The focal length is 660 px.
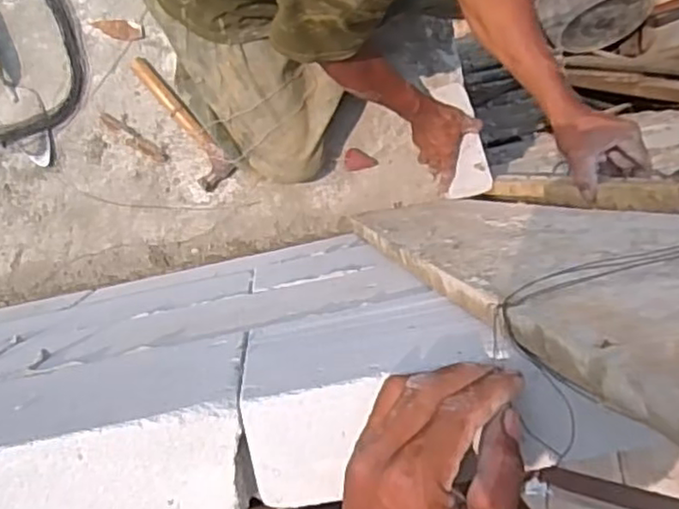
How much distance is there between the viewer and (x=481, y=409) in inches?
14.37

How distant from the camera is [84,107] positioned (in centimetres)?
115.7

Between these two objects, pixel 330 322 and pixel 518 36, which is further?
pixel 518 36

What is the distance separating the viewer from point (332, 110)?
3.495 ft

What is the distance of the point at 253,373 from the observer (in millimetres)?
460

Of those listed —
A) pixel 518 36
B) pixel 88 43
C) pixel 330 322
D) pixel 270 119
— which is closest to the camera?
pixel 330 322

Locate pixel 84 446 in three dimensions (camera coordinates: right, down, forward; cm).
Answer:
(-15.9, 12.0, 39.6)

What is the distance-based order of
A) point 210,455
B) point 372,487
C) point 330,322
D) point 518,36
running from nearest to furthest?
point 372,487, point 210,455, point 330,322, point 518,36

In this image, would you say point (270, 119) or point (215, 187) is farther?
point (215, 187)

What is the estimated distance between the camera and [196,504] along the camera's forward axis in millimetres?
405

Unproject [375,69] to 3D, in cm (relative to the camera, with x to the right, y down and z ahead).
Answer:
(4.5, -26.2, 94.6)

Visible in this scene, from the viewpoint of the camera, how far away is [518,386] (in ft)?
1.25

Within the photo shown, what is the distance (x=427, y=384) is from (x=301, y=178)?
79.6 cm

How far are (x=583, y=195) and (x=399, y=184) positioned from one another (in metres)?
0.42

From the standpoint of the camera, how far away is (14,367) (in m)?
0.61

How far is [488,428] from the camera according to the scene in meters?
0.37

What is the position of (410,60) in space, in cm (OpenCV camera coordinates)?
(12.1, -35.3, 122.7)

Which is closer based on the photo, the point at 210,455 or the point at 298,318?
the point at 210,455

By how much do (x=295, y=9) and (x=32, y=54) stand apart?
64.8 centimetres

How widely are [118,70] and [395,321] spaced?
34.01 inches

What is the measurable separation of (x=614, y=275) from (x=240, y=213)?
33.70 inches

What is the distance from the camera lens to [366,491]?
1.151 feet

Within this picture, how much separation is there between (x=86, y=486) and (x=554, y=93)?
0.73 m
